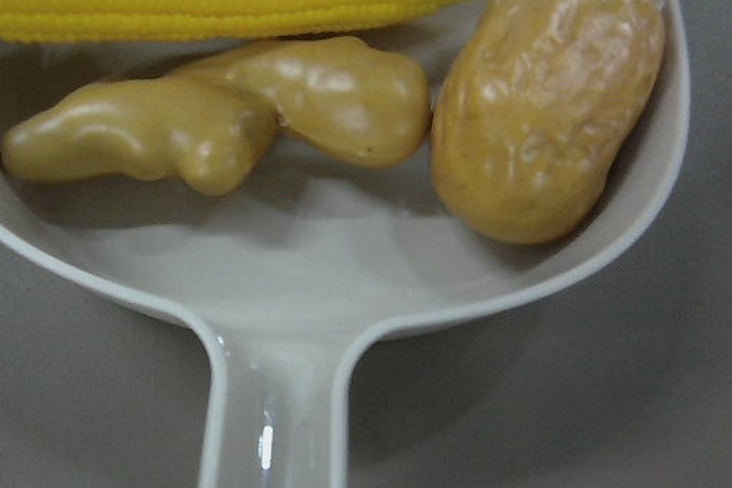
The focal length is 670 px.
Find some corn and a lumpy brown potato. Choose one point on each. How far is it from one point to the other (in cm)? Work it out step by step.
Corn: pixel (32, 3), depth ≈ 18.9 cm
Lumpy brown potato: pixel (544, 94), depth ≈ 18.1 cm
Difference across the image ≈ 14.5 cm
Depth difference = 18.9 - 18.1 = 0.8 cm
Total distance = √(difference across the image² + depth difference²) = √(14.5² + 0.8²) = 14.5 cm
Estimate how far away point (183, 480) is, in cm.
20.9
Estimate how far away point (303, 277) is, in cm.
22.2
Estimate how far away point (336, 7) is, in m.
0.212
